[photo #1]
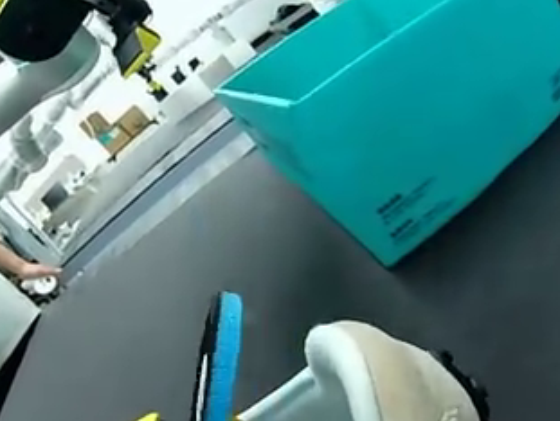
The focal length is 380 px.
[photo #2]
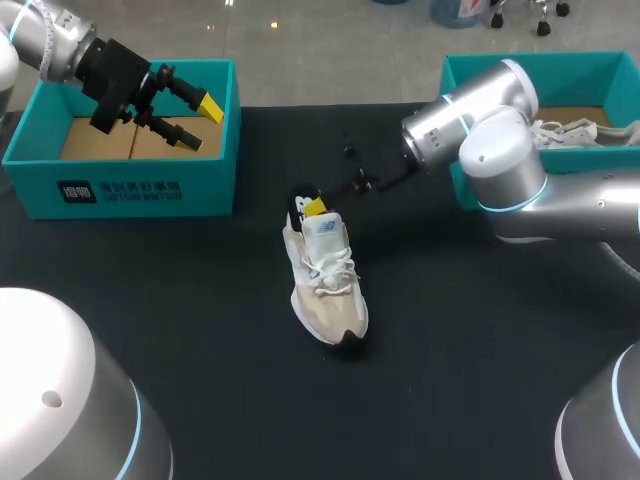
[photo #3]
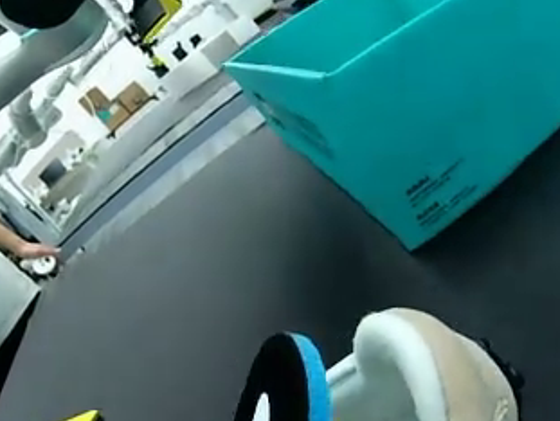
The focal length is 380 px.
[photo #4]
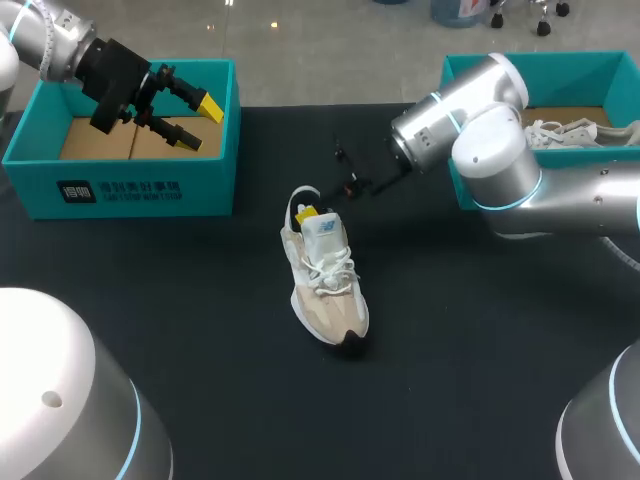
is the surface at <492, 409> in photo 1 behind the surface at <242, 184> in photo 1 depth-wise nope
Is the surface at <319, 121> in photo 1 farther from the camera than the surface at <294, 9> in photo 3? nope
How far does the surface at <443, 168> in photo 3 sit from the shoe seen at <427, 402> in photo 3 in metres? approximately 0.189m
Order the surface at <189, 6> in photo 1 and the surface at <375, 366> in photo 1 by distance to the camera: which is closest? the surface at <375, 366> in photo 1
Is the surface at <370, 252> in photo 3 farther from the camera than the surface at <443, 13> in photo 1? yep
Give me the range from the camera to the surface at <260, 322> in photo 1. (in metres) approximately 0.310m
